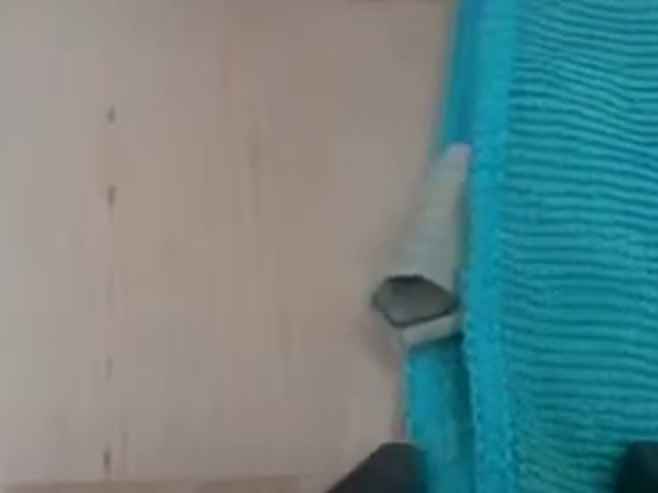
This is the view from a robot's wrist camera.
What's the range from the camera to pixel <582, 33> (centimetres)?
Approx. 12.5 centimetres.
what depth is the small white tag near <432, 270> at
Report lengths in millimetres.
Approx. 114 millimetres.
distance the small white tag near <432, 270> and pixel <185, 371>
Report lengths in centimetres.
Approx. 3.5 centimetres.
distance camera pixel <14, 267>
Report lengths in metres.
Approx. 0.124 metres.
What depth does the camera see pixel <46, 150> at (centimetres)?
Approx. 13.1 centimetres.
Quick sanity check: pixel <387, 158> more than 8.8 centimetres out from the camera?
Yep.
